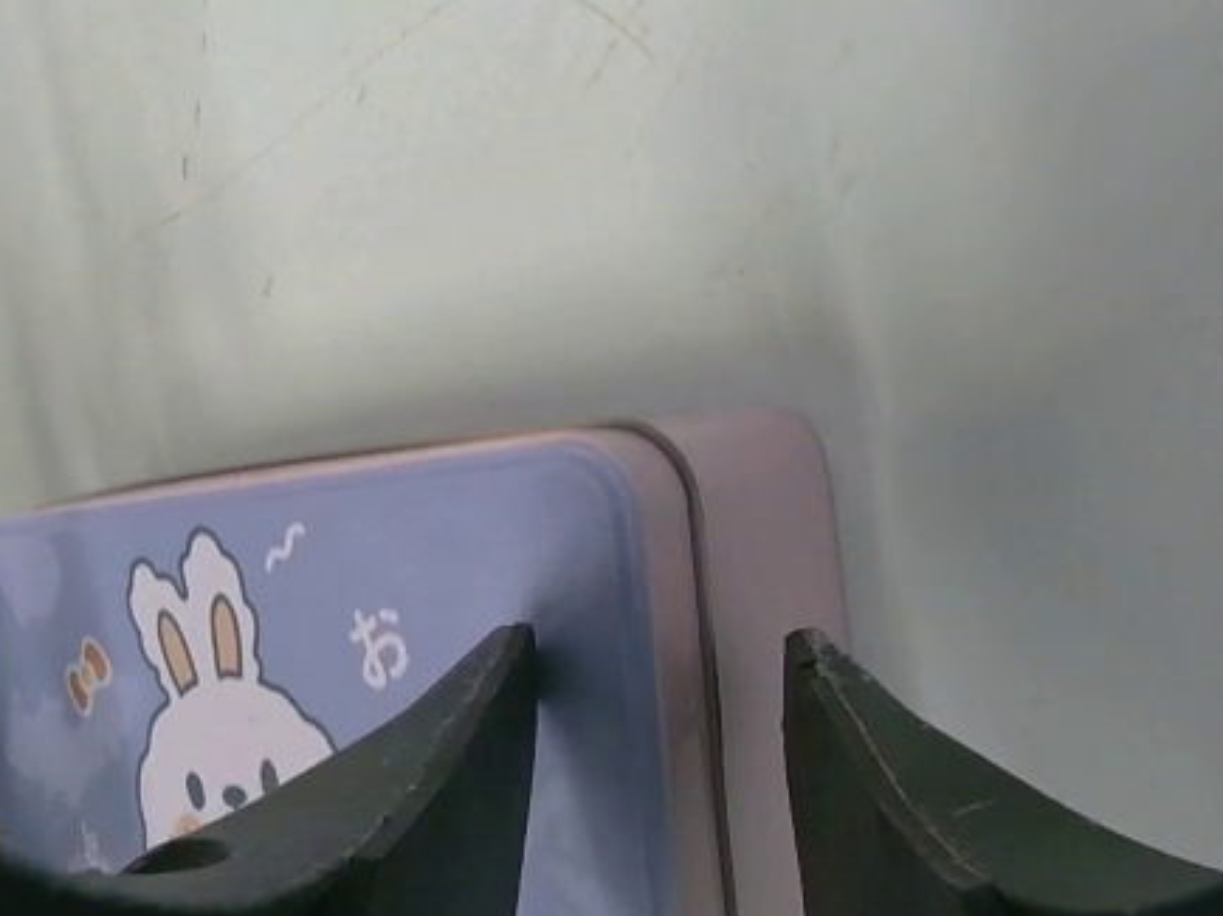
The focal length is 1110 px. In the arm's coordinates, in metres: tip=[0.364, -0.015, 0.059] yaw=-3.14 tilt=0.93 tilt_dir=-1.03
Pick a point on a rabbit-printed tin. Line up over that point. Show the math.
Rabbit-printed tin: pixel (193, 638)
Going straight down, the gripper lands at: (657, 650)
Error right in the picture ≈ -0.096 m
Error up in the picture ≈ -0.009 m
Picture right, in the arm's axes = (cos(yaw), sin(yaw)) = (cos(-3.14), sin(-3.14)) = (-1.000, -0.002)
Picture up, in the arm's axes = (-sin(yaw), cos(yaw)) = (0.002, -1.000)
Move = error right * picture right + error up * picture up = -0.096 * (-1.000, -0.002) + (-0.009) * (0.002, -1.000) = (0.096, 0.009) m
New position = tip + move = (0.364, -0.015) + (0.096, 0.009) = (0.460, -0.006) m
Length of the move = sqrt(0.096^2 + 0.009^2) = 0.096 m
Lined up before the move (within 0.02 m)? 0.096 >= 0.02, so no
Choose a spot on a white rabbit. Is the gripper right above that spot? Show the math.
White rabbit: pixel (224, 737)
Going straight down, the gripper lands at: (657, 650)
Error right in the picture ≈ -0.089 m
Error up in the picture ≈ -0.026 m
Picture right, in the arm's axes = (cos(yaw), sin(yaw)) = (cos(-3.14), sin(-3.14)) = (-1.000, -0.002)
Picture up, in the arm's axes = (-sin(yaw), cos(yaw)) = (0.002, -1.000)
Move = error right * picture right + error up * picture up = -0.089 * (-1.000, -0.002) + (-0.026) * (0.002, -1.000) = (0.089, 0.026) m
New position = tip + move = (0.364, -0.015) + (0.089, 0.026) = (0.453, 0.011) m
Length of the move = sqrt(0.089^2 + 0.026^2) = 0.093 m
Lined up (within 0.02 m)? 0.093 >= 0.02, so no
